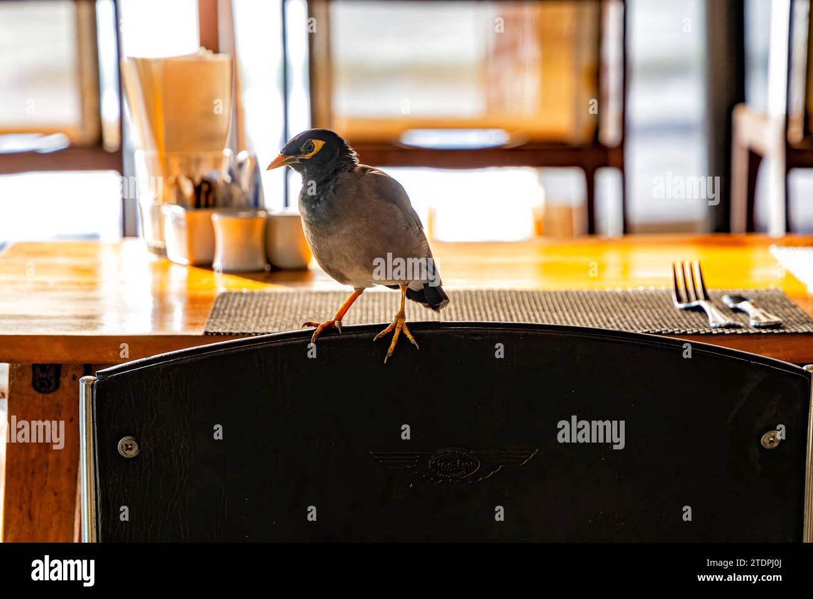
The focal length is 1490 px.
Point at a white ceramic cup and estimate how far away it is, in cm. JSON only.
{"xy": [239, 241], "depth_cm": 147.5}
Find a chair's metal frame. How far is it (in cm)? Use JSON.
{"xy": [87, 458], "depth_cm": 83.2}
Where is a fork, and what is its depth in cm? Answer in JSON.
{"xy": [695, 294], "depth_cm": 131.2}
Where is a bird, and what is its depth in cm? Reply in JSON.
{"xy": [360, 230], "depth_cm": 103.8}
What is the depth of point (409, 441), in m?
0.835
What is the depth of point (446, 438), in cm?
83.4
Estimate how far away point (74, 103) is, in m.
2.119
